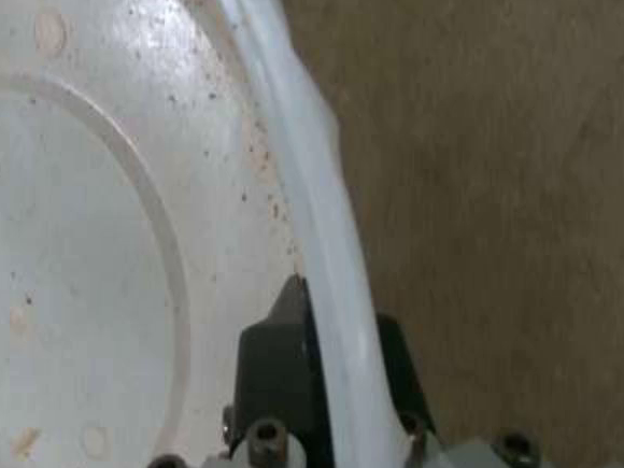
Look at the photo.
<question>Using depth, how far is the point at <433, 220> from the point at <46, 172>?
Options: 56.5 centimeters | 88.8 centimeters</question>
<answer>56.5 centimeters</answer>
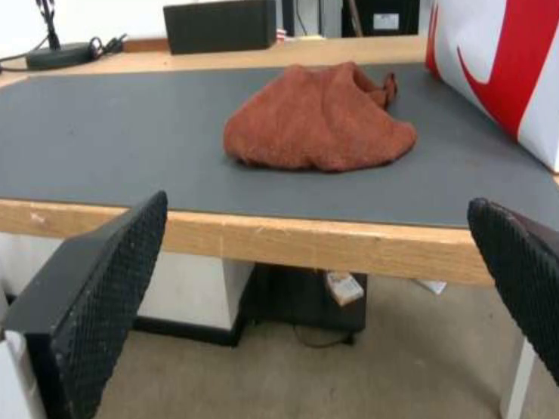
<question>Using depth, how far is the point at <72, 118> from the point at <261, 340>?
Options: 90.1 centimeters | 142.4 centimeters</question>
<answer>90.1 centimeters</answer>
